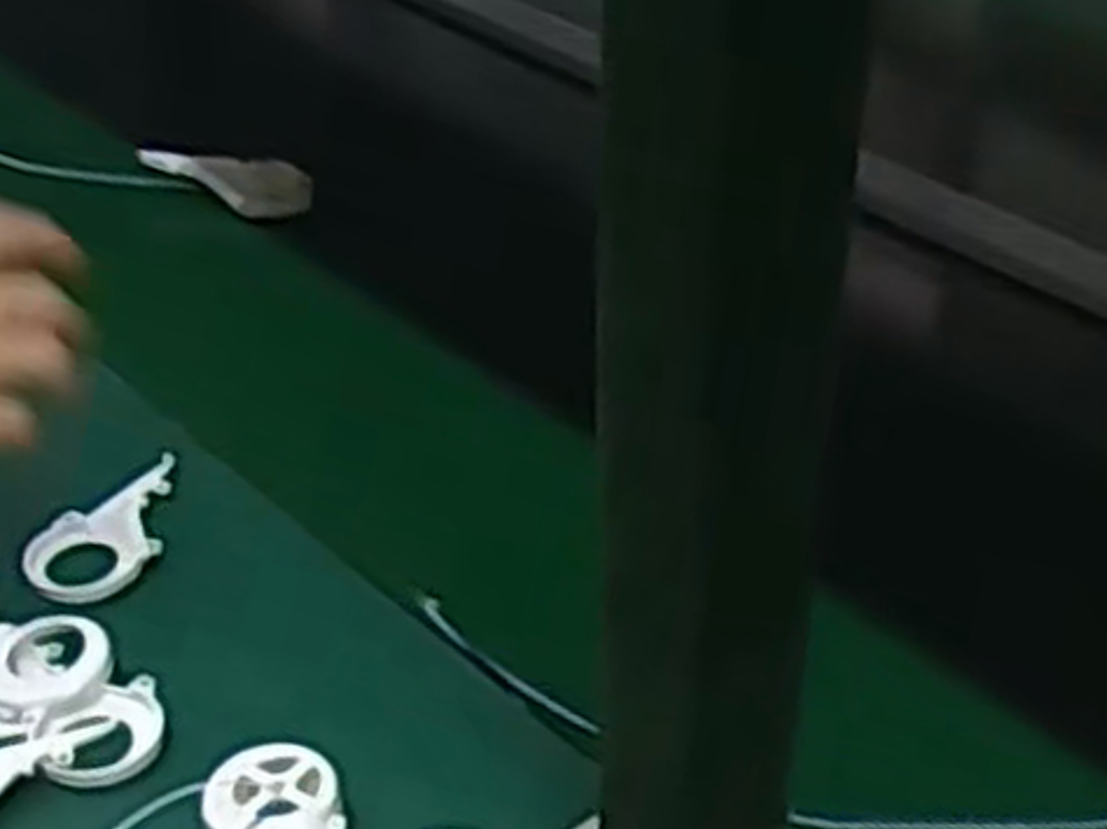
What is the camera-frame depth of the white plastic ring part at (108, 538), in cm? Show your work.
Opposite edges: (21, 570), (173, 480)
Real size across the view ≈ 7.1 cm
Size in the image = √((173 − 21)² + (570 − 480)²) = 177 px
Focal length ≈ 1680 px
Distance from the camera = focal length × real size / size in the image = 1680 × 7.1 / 177 = 67.4 cm
